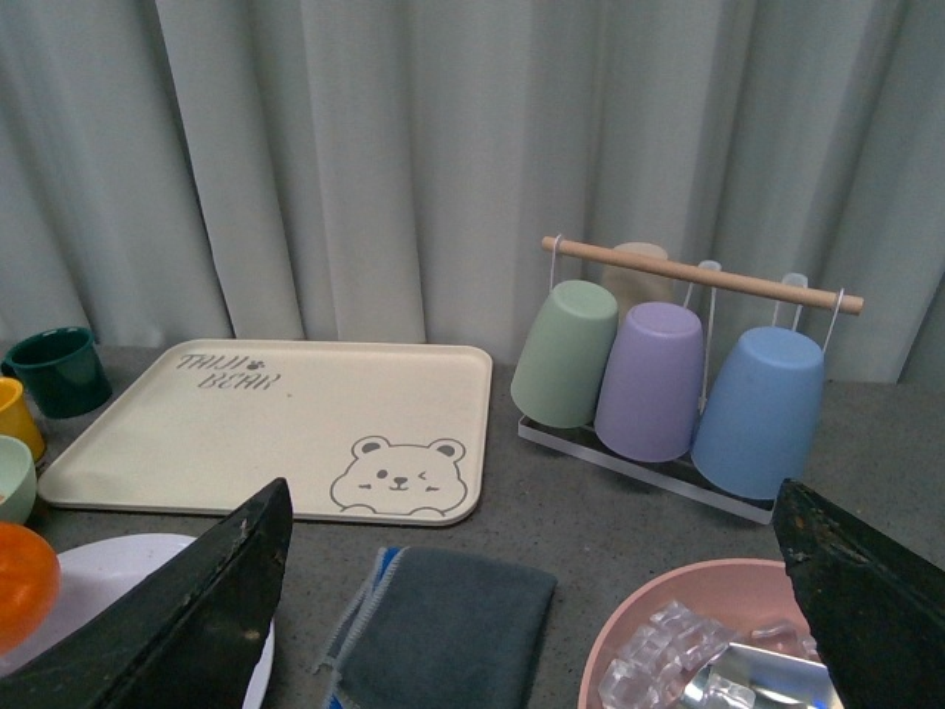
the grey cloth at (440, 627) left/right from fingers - left by 1.1 inches
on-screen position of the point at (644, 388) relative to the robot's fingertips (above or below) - above
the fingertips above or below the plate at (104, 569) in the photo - above
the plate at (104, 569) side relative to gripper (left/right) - left
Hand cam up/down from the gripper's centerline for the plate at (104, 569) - down
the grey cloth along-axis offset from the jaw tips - 6.4 inches
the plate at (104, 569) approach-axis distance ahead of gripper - 8.2 inches
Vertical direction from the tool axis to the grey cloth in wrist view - down
